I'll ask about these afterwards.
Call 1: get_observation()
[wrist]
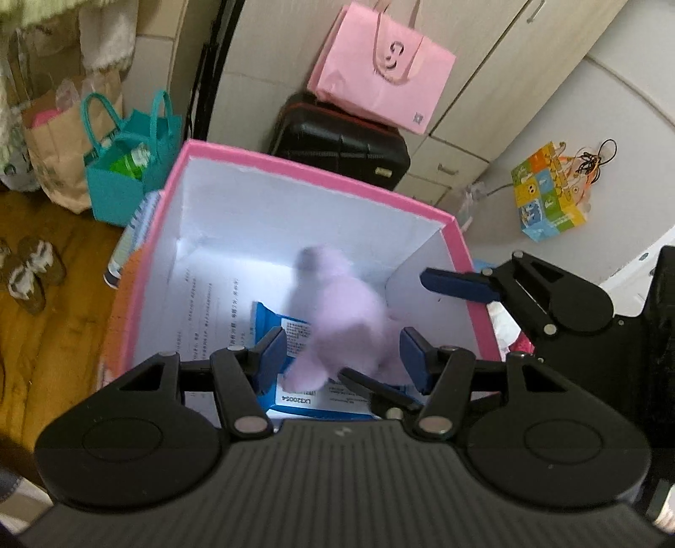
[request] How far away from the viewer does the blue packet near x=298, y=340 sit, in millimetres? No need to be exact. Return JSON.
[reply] {"estimate_mm": 222}
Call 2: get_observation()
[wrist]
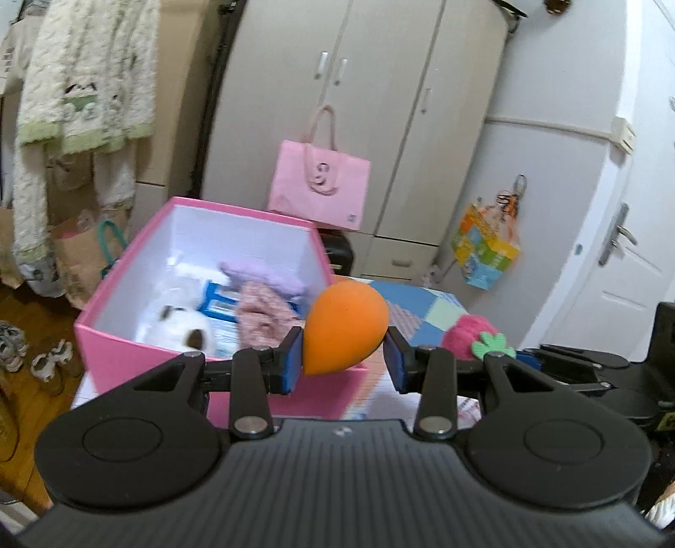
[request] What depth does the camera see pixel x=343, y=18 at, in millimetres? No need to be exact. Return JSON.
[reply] {"estimate_mm": 866}
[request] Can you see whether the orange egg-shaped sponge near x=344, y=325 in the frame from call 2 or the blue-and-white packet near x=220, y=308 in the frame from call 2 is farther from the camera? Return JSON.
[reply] {"estimate": "blue-and-white packet"}
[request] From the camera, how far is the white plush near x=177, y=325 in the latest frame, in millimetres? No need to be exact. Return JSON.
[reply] {"estimate_mm": 234}
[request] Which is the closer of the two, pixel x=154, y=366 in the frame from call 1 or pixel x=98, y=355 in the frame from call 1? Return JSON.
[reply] {"estimate": "pixel x=154, y=366 in the frame from call 1"}
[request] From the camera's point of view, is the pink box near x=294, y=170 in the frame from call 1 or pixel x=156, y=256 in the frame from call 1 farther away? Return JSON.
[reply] {"estimate": "pink box near x=294, y=170 in the frame from call 1"}
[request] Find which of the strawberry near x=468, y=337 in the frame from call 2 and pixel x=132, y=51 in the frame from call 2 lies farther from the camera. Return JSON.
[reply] {"estimate": "pixel x=132, y=51 in the frame from call 2"}
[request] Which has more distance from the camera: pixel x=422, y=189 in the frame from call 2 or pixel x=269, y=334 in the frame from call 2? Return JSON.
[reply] {"estimate": "pixel x=422, y=189 in the frame from call 2"}
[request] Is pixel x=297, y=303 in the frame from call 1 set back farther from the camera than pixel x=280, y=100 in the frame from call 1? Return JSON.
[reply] {"estimate": false}
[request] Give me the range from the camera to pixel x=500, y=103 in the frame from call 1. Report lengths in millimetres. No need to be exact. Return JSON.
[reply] {"estimate_mm": 890}
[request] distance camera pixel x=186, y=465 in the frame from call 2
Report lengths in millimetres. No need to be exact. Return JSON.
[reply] {"estimate_mm": 44}
